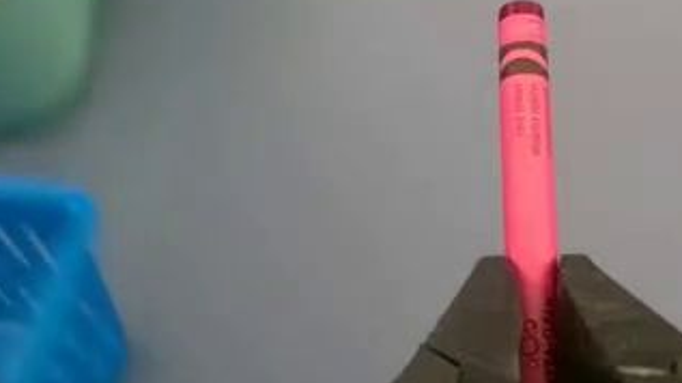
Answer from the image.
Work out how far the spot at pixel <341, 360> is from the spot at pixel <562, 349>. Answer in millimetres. About 108 millimetres
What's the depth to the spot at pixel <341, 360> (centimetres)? About 18.8 centimetres
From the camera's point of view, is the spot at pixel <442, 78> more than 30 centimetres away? Nope
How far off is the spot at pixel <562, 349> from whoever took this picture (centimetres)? About 8.7 centimetres
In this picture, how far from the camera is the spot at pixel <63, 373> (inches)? About 6.1 inches
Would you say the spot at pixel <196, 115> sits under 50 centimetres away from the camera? Yep
